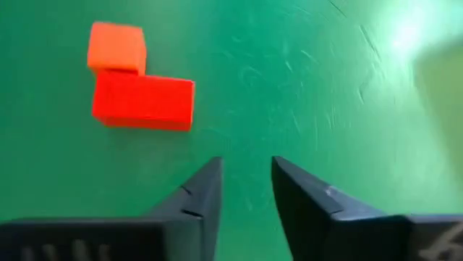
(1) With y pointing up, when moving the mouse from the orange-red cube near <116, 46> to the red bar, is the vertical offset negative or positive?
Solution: Negative
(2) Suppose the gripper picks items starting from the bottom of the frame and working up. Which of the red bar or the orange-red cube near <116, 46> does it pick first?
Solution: The red bar
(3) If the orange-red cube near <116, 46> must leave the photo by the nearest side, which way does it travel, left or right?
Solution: Left
